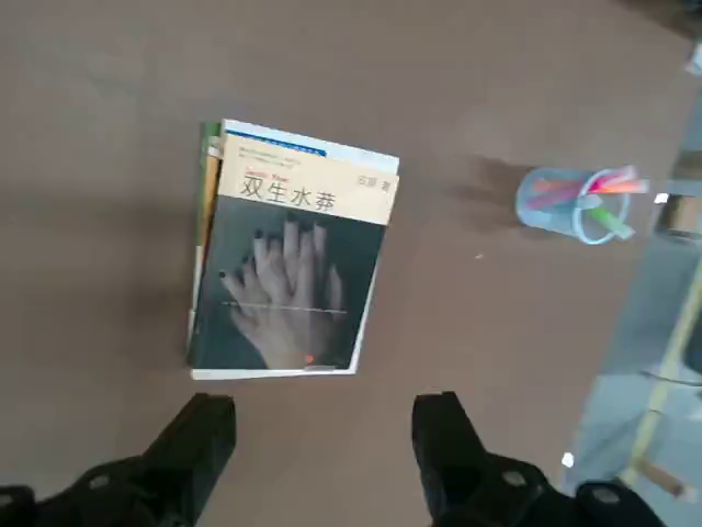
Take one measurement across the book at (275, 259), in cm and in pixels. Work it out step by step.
Actual size ≈ 16.0 cm
Opposite edges: (209, 249), (374, 274)
Apparent size = √((374 − 209)² + (274 − 249)²) = 167 px
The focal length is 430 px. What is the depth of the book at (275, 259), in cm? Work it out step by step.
Distance = focal length × actual size ÷ apparent size = 430 × 16.0 ÷ 167 = 41.2 cm
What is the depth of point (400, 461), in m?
0.605
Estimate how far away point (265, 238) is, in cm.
37.5
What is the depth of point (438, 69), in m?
0.466
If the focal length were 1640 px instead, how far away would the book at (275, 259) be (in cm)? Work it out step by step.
Distance = focal length × actual size ÷ apparent size = 1640 × 16.0 ÷ 167 = 157.1 cm
